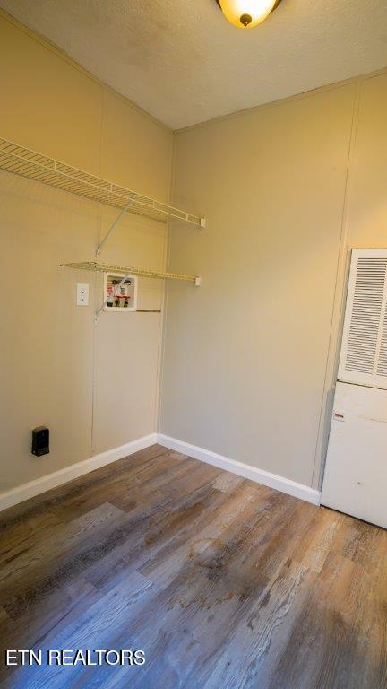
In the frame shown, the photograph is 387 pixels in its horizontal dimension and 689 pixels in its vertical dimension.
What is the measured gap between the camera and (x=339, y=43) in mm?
1651

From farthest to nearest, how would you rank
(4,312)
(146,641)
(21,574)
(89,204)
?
1. (89,204)
2. (4,312)
3. (21,574)
4. (146,641)

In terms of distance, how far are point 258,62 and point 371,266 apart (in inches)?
49.5

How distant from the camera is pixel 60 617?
51.4 inches

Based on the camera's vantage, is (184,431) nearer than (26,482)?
No

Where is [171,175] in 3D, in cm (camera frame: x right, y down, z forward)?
(-17, -134, 269)

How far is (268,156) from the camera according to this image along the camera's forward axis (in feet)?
7.27

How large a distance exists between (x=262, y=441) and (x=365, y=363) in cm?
86

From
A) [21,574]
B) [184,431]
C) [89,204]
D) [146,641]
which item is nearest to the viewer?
[146,641]

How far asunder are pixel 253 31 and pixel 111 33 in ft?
2.30

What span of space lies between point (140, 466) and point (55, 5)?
2644 millimetres

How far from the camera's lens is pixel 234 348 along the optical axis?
8.04 ft

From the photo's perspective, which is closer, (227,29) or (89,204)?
(227,29)

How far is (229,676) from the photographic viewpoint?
3.76 ft

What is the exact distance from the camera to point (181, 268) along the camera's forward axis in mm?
2678

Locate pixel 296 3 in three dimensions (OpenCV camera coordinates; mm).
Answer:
(443, -1458, 1449)

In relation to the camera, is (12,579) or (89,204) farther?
(89,204)

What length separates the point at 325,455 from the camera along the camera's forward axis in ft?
6.91

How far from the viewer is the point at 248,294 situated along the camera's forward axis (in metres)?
2.35

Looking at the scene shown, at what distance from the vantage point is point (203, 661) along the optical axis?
1.19m

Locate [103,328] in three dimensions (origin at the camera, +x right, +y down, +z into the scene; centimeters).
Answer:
(-62, -11, 234)

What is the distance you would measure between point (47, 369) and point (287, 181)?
190 centimetres

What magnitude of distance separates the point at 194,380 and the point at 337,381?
42.2 inches
